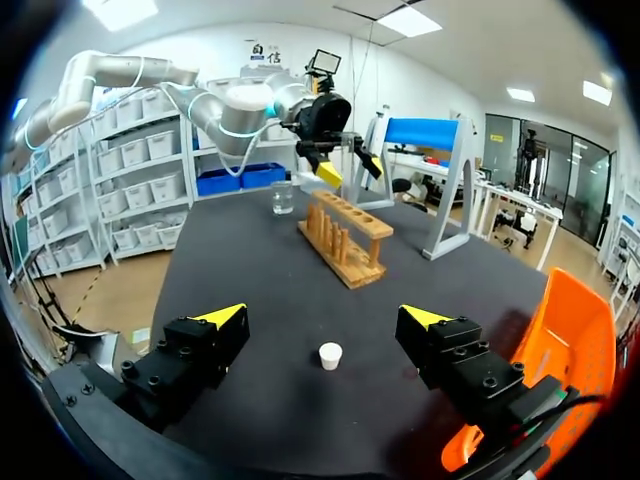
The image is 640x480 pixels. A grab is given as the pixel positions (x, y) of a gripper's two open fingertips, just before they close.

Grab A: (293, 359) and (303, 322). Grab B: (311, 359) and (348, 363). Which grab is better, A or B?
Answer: B

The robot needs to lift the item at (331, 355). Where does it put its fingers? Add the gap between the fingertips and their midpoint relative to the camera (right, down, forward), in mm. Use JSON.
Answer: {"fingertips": [[309, 360], [350, 361]], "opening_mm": 41, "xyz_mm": [6, 129, 186]}

